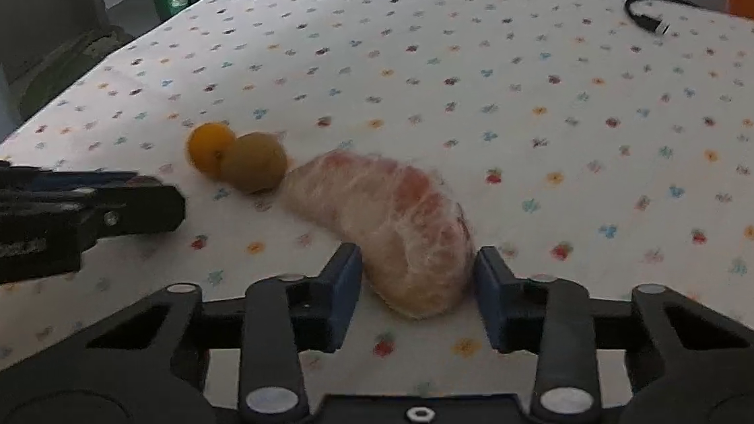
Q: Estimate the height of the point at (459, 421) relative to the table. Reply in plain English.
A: Measured up from the table, the point at (459, 421) is at 8.2 centimetres.
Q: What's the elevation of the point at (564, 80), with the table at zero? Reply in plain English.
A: Relative to the table, the height of the point at (564, 80) is 0.0 centimetres.
